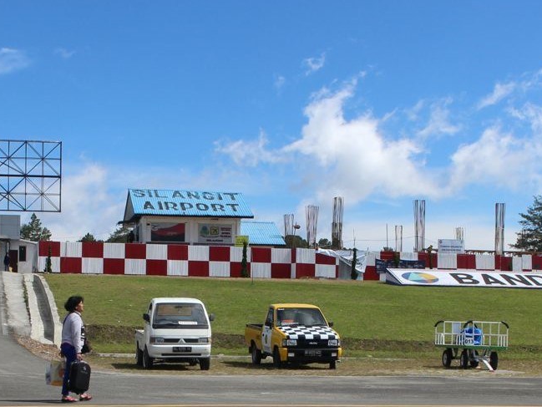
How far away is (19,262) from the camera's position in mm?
61244

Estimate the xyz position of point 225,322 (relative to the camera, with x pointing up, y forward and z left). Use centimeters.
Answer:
(-357, 2672, 136)

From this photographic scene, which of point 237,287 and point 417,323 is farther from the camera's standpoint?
point 237,287

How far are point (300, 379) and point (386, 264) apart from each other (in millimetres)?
30387

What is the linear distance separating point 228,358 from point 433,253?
30.4 m

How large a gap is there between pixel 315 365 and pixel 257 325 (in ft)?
5.77

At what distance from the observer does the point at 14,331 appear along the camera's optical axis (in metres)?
24.1

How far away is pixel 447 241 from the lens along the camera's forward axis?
2525 inches

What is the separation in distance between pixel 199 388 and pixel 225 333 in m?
9.96

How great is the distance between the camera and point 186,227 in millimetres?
61762

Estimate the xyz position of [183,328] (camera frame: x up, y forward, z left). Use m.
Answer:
(-2.78, 19.80, 1.96)

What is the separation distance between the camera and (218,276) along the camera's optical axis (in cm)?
4634

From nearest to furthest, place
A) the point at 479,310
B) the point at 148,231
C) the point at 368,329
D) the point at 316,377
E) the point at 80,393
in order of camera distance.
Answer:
the point at 80,393
the point at 316,377
the point at 368,329
the point at 479,310
the point at 148,231

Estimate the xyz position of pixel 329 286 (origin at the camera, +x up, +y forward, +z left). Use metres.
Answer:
(-3.63, 39.04, -2.56)

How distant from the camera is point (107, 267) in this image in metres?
44.5

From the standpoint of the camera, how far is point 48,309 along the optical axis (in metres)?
27.2

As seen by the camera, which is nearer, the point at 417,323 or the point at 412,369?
the point at 412,369

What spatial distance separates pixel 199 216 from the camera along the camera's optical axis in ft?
202

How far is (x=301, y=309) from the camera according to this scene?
21.9m

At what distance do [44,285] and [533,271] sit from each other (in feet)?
98.2

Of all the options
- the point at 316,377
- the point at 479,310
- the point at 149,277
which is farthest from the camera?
the point at 149,277

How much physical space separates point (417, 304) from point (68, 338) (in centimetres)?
2244
